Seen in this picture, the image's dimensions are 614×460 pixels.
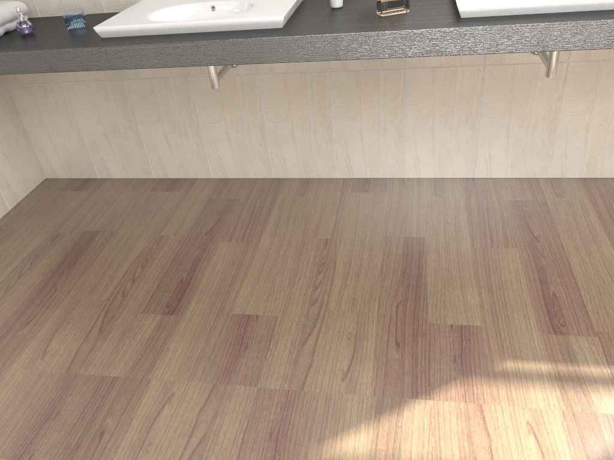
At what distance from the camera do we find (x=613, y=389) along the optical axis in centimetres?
140

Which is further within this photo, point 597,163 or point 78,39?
point 597,163

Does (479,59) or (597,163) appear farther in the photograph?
(597,163)

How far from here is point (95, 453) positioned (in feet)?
4.56

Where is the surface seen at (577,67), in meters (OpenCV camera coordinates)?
(1.02, -0.61, 2.01)

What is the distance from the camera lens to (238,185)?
2.49m

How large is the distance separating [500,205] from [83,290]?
64.8 inches

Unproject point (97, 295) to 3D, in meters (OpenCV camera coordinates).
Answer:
(-0.76, 0.24, 1.92)

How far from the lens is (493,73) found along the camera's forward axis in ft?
6.80

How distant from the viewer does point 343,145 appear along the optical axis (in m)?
2.36

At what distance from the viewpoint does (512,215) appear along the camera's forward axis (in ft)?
6.83

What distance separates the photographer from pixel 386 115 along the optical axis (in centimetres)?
224

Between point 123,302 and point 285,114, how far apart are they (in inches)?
40.9

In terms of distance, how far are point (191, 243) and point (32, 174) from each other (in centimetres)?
109

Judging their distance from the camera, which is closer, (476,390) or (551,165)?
(476,390)

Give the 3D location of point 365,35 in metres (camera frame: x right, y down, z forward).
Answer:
(0.17, -0.58, 1.58)

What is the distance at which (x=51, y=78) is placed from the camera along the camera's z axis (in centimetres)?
240

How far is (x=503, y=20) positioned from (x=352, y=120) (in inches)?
32.8

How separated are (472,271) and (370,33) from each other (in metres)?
0.86

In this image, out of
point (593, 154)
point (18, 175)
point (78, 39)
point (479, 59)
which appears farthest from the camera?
point (18, 175)

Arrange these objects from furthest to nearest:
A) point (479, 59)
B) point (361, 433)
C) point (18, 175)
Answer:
point (18, 175), point (479, 59), point (361, 433)

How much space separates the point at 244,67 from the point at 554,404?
1.68 meters

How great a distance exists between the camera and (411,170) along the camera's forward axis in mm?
2374
